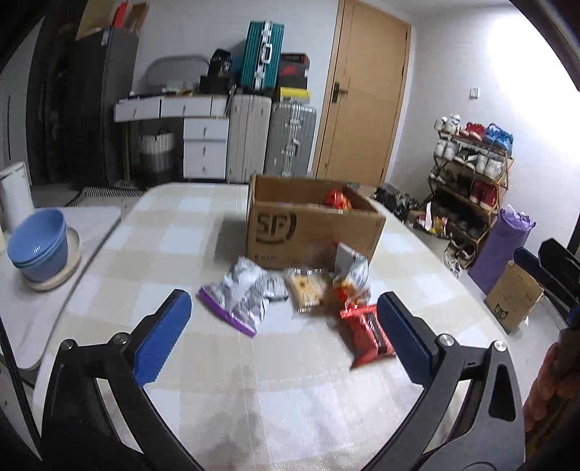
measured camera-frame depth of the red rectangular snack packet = 0.7 feet
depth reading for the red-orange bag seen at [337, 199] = 1.3 feet
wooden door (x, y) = [363, 98]
